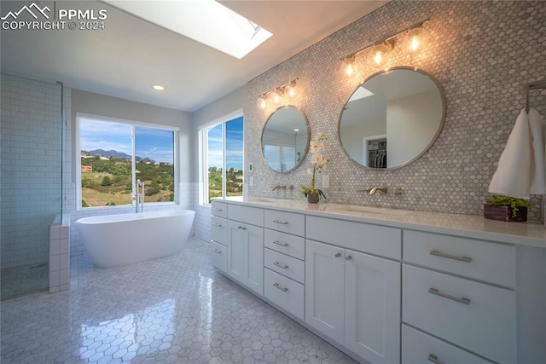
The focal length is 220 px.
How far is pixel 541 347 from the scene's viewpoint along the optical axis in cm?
81

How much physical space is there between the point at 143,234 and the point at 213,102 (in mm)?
2530

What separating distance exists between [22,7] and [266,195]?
2812 millimetres

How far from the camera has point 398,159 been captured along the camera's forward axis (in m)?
1.66

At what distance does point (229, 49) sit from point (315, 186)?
180cm

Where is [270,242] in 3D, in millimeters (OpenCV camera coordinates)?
(-27, 538, 1915)

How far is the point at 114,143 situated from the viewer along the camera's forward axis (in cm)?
387

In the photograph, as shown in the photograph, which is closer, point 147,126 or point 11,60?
point 11,60

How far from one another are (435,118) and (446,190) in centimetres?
50

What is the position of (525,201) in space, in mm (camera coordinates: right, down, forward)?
(1334, 104, 1141)

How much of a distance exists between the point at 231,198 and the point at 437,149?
85.2 inches

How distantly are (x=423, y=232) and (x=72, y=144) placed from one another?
4626mm

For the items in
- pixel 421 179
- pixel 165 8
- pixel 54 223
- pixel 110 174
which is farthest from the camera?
pixel 110 174

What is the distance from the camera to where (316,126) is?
7.49ft

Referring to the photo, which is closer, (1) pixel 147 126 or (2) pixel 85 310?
(2) pixel 85 310

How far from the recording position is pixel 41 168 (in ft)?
9.57

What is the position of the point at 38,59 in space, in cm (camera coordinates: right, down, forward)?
(-275, -144, 253)

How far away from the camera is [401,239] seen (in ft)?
3.71

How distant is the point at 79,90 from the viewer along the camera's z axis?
11.3ft

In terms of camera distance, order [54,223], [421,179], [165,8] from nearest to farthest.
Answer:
[421,179] → [165,8] → [54,223]

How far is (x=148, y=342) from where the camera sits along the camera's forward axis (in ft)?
5.18

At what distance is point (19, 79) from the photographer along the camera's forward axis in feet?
9.42

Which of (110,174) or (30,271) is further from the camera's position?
(110,174)
